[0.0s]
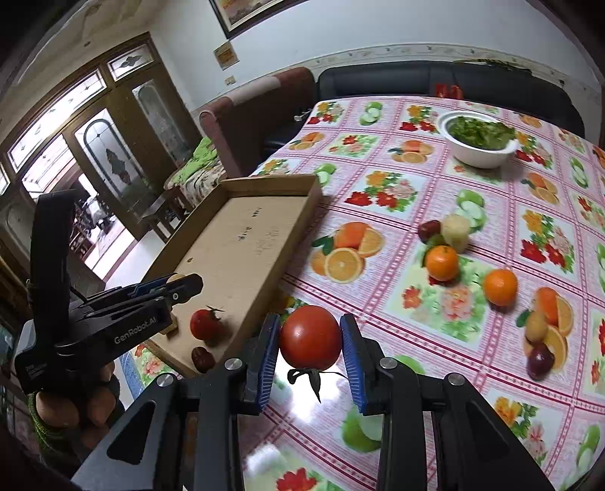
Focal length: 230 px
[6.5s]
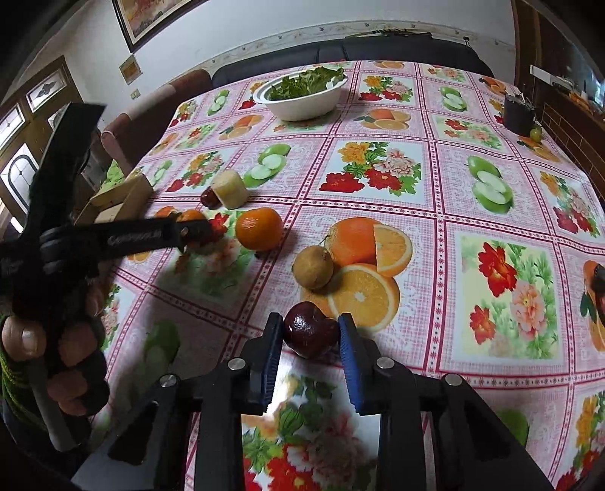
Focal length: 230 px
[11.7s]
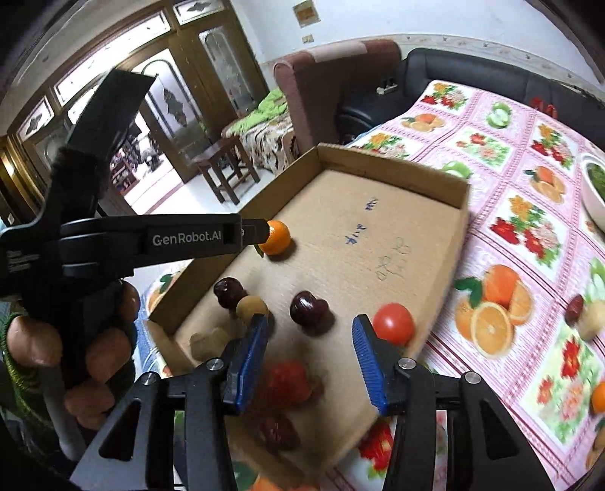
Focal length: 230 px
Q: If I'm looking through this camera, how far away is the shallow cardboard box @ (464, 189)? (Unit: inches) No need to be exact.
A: 8 inches
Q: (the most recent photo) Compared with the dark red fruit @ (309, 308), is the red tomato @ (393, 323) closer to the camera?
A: yep
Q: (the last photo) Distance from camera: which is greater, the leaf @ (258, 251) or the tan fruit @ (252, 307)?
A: the leaf
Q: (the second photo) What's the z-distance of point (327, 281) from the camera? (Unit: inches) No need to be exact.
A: 6 inches
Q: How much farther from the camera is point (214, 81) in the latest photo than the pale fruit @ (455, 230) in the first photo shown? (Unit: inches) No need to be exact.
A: 75 inches
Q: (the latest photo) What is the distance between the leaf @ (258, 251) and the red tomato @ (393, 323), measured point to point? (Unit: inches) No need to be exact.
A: 6 inches
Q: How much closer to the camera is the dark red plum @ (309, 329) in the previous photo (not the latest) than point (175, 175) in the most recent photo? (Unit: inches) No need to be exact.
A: 115 inches
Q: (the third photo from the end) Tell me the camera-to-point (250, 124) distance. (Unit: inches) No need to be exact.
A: 50 inches
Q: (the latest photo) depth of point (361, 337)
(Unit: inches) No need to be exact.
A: 4 inches
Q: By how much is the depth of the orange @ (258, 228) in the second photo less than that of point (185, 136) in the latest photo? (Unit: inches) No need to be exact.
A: 85 inches
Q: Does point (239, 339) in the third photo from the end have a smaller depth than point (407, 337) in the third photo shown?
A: nope
